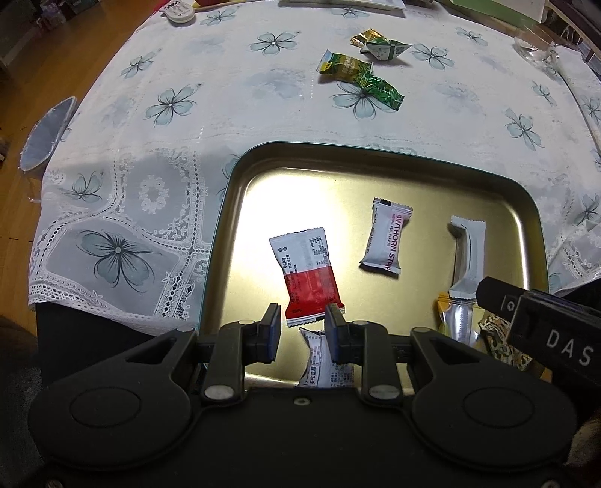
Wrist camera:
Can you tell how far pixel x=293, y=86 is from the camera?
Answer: Approximately 31.2 centimeters.
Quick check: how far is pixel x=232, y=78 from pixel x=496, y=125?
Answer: Around 37.1 centimeters.
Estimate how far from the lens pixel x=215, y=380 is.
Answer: Around 6.5 centimeters.
